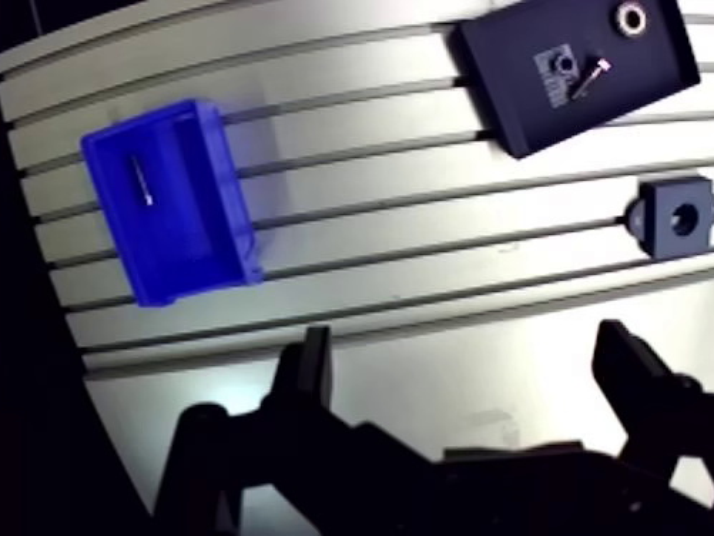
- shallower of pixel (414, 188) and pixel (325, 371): Pixel (325, 371).
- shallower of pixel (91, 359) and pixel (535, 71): Pixel (535, 71).
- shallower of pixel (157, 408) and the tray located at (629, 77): The tray located at (629, 77).
